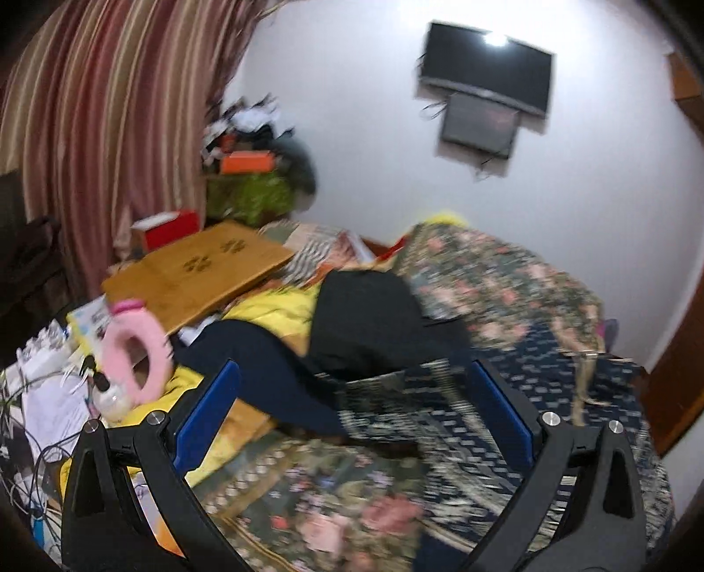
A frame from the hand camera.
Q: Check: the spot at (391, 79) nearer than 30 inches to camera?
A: nope
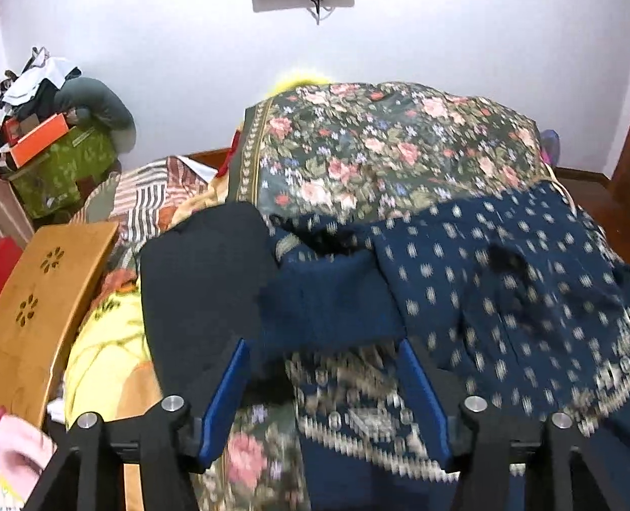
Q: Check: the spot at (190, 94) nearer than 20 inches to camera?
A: nope
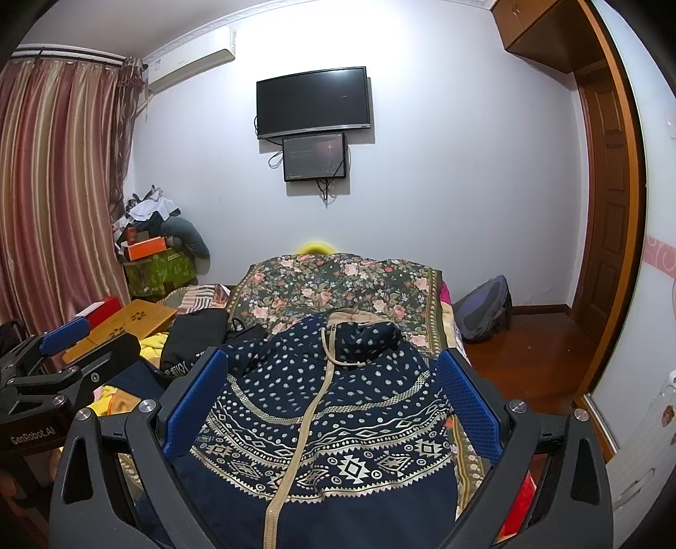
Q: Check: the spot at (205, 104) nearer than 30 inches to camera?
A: nope
